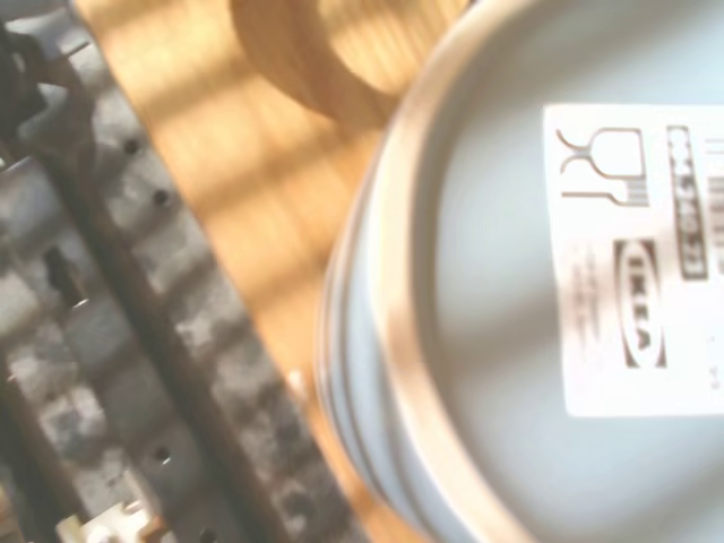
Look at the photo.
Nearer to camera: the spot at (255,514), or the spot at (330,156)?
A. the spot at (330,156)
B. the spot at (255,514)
A. the spot at (330,156)
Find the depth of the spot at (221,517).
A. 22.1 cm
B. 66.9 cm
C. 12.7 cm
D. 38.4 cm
A. 22.1 cm
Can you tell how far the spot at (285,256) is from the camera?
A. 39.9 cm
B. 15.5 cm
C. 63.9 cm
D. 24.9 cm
B. 15.5 cm
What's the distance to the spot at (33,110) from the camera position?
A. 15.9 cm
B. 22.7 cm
B. 22.7 cm
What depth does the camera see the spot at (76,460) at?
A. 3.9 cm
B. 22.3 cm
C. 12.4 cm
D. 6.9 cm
B. 22.3 cm
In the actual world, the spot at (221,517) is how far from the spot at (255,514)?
1.1 cm
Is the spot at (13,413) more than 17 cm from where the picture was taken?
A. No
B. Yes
B. Yes
